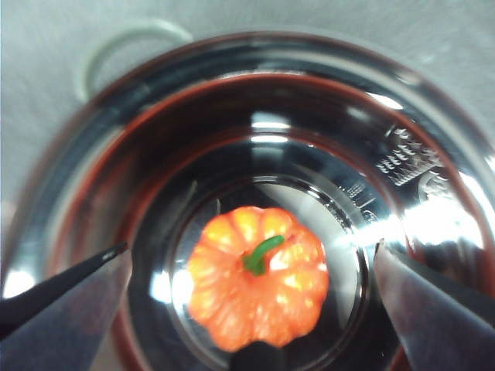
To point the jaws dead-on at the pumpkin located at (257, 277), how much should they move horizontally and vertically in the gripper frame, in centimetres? right by 0.2, then down by 2.9
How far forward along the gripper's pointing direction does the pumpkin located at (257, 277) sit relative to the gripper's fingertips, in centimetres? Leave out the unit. 2.4
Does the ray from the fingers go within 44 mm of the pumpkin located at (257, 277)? Yep
